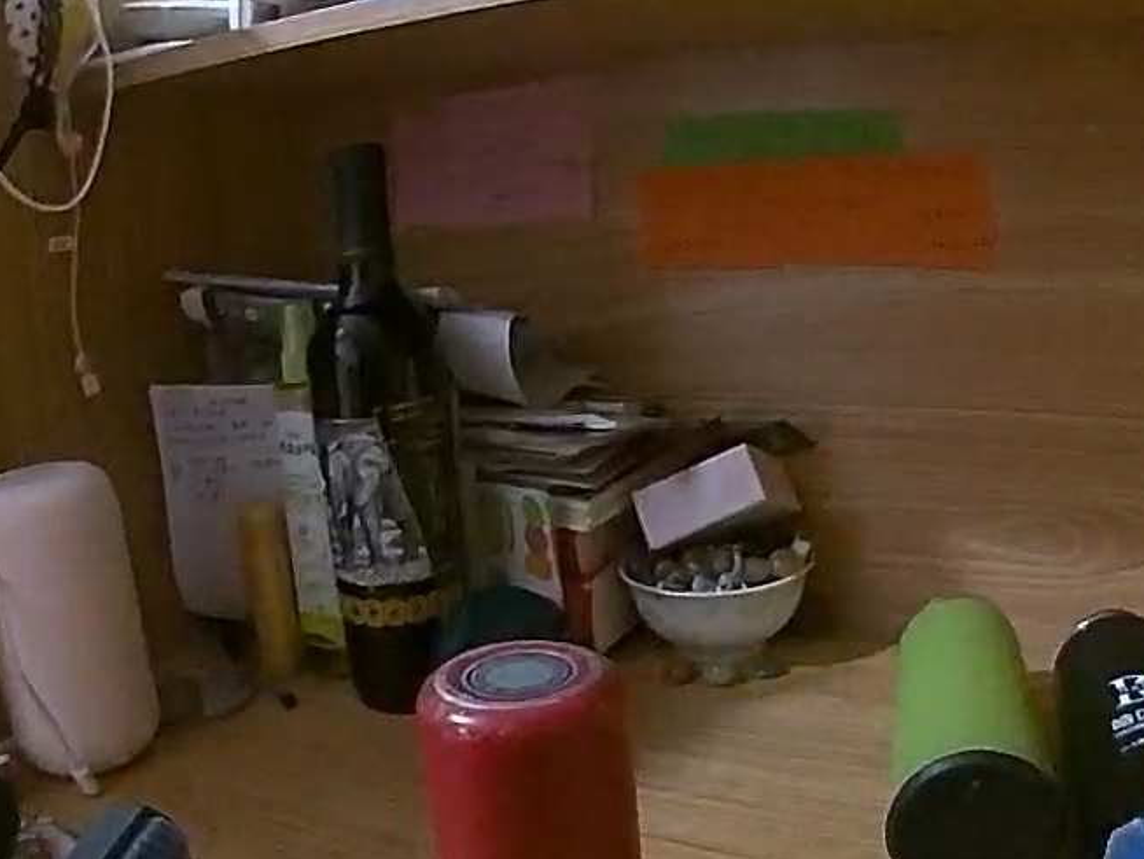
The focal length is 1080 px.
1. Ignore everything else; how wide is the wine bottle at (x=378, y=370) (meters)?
approx. 0.069 meters
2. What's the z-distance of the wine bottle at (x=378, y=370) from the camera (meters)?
approx. 0.523 meters
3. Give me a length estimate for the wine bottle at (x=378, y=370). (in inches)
approx. 11.7 inches
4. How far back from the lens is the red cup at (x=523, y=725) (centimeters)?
approx. 27.8 centimeters
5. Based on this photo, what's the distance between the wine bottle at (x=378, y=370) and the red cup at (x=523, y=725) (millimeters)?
approx. 293 millimeters
